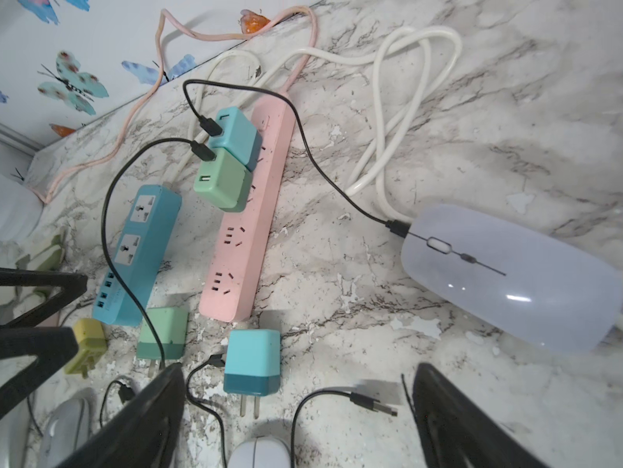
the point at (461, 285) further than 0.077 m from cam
yep

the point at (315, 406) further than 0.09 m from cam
yep

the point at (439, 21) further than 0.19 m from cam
yep

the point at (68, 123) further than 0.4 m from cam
yep

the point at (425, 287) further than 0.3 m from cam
nope

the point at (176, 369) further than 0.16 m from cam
nope

